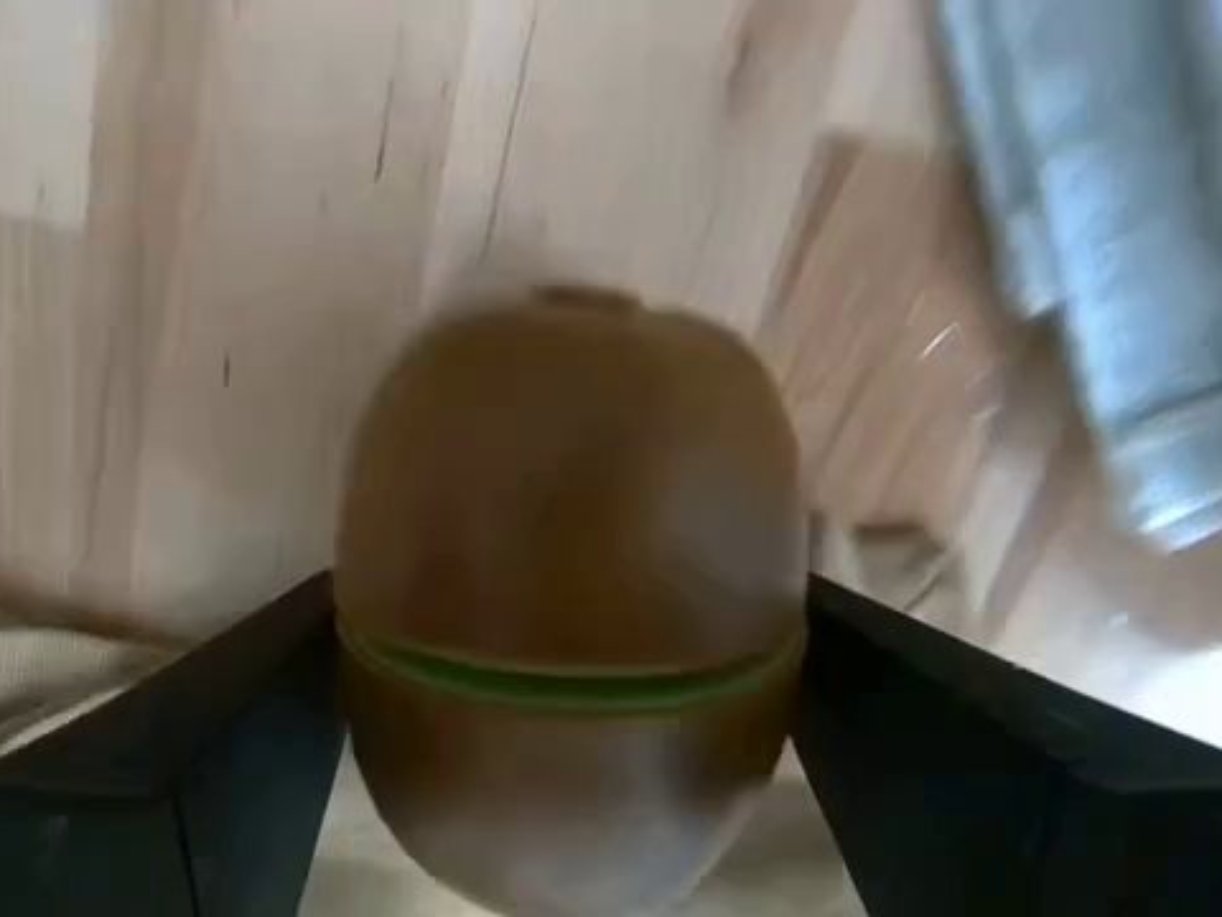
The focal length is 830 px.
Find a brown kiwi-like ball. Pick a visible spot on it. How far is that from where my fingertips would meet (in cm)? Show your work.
Where the fingertips would meet: pixel (573, 599), depth ~ 10.9 cm
Brown kiwi-like ball: pixel (568, 510), depth ~ 7.3 cm
Ahead = object depth - fingertip depth = 7.3 - 10.9 = -3.6 cm
Right of the fingertips ~ -0.4 cm
Down from the fingertips ~ -1.4 cm
Distance = sqrt(ahead**2 + right**2 + down**2) = sqrt((-3.6)**2 + (-0.4)**2 + (-1.4)**2) = 3.9 cm
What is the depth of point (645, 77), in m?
0.099
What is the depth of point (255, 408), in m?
0.113
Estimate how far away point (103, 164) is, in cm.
10.3
